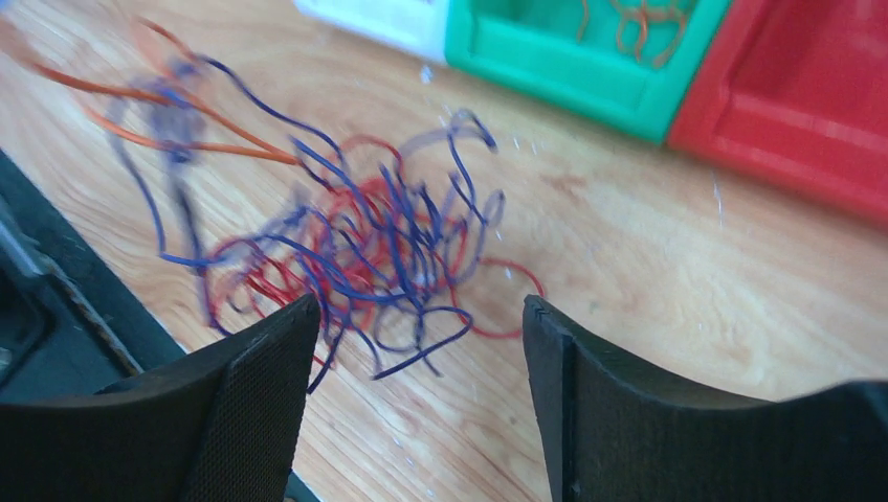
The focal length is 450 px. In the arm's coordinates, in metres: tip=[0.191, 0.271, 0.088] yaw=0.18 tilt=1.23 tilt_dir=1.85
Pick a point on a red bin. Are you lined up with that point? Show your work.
Red bin: pixel (784, 107)
Going straight down, the gripper lands at: (472, 341)
Gap right in the image ≈ 0.135 m
Gap up in the image ≈ 0.077 m
Image right, in the arm's axes = (cos(yaw), sin(yaw)) = (cos(0.18), sin(0.18)) = (0.984, 0.179)
Image up, in the arm's axes = (-sin(yaw), cos(yaw)) = (-0.179, 0.984)
Move = gap right * image right + gap up * image up = 0.135 * (0.984, 0.179) + 0.077 * (-0.179, 0.984) = (0.119, 0.100) m
Goal = tip + move = (0.191, 0.271) + (0.119, 0.100) = (0.310, 0.371) m
Distance to move = sqrt(0.119^2 + 0.100^2) = 0.155 m
Lined up (within 0.02 m)? 0.155 >= 0.02, so no
